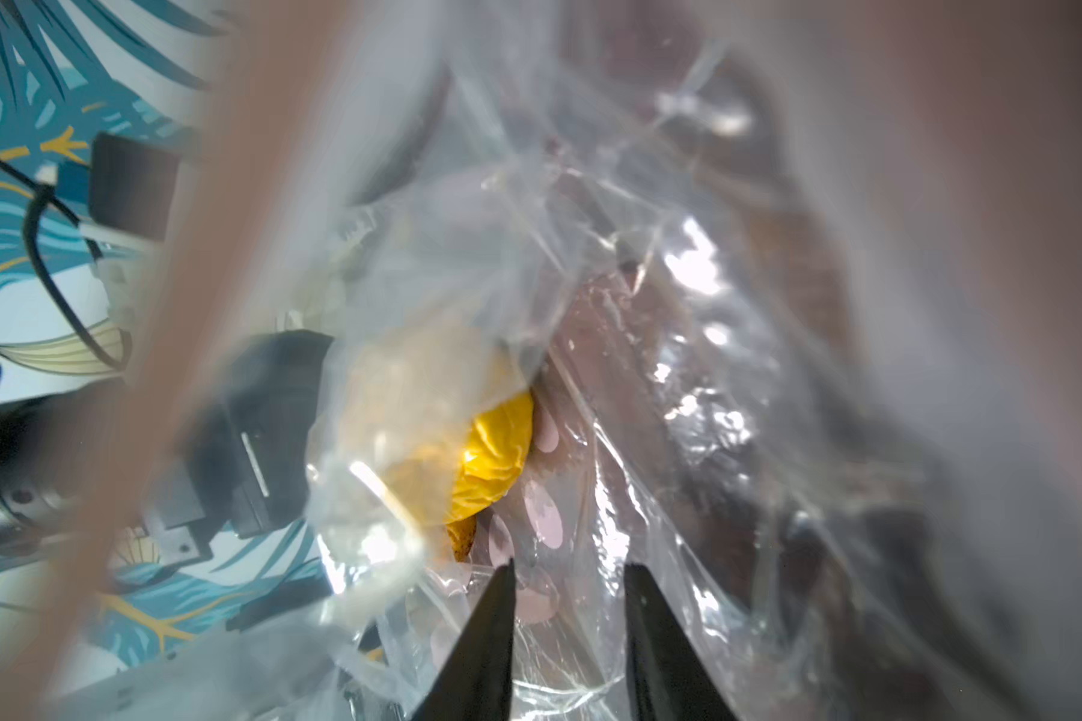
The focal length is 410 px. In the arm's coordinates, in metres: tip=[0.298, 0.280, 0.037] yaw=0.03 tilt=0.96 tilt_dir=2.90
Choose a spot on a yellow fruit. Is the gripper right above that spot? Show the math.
Yellow fruit: at (493, 456)
Going straight down, the gripper lands at: (651, 538)
Offset right in the image: about -0.049 m
Offset up in the image: about 0.009 m
Image right, in the arm's axes = (cos(yaw), sin(yaw)) = (cos(0.03), sin(0.03)) = (1.000, 0.030)
Image up, in the arm's axes = (-sin(yaw), cos(yaw)) = (-0.030, 1.000)
Move = offset right * image right + offset up * image up = -0.049 * (1.000, 0.030) + 0.009 * (-0.030, 1.000) = (-0.049, 0.008) m
Target = tip + move = (0.298, 0.280) + (-0.049, 0.008) = (0.249, 0.288) m
Distance to move = sqrt((-0.049)^2 + 0.008^2) = 0.050 m
Lined up (within 0.02 m)? 0.050 >= 0.02, so no
